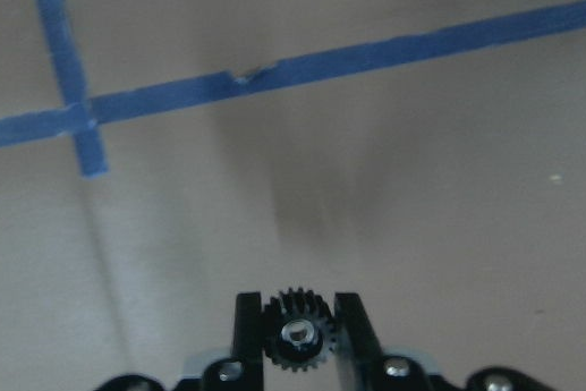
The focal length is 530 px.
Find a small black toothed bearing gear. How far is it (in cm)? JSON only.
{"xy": [299, 329], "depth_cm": 14.4}
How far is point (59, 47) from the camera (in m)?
0.18
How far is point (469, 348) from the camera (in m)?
0.20
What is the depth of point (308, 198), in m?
0.19
